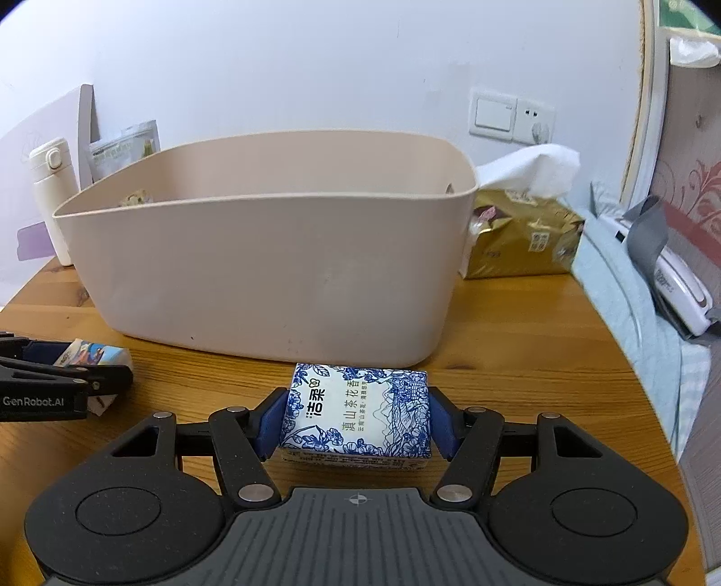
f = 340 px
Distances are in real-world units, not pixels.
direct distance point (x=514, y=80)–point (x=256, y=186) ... 0.506 metres
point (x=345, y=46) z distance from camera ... 0.439 metres
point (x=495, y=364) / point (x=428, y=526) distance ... 0.190 metres
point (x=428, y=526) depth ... 0.048 metres
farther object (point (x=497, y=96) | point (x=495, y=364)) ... point (x=497, y=96)
